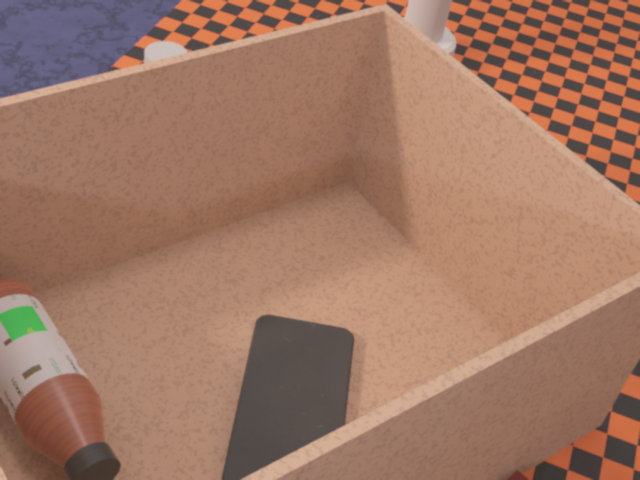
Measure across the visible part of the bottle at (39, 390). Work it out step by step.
Real span ≈ 4.8 cm
Edges: (8, 409), (79, 366)
Span in the image = √((79 − 8)² + (409 − 366)²) = 83 px
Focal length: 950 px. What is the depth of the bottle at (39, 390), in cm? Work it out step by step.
Distance from the camera = focal length × real span / span in the image = 950 × 4.8 / 83 = 54.9 cm
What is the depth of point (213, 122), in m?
0.672
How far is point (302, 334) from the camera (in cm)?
67.3
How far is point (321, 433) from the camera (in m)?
0.614
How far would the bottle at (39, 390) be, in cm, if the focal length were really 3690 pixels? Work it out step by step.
Distance from the camera = focal length × real span / span in the image = 3690 × 4.8 / 83 = 213.4 cm
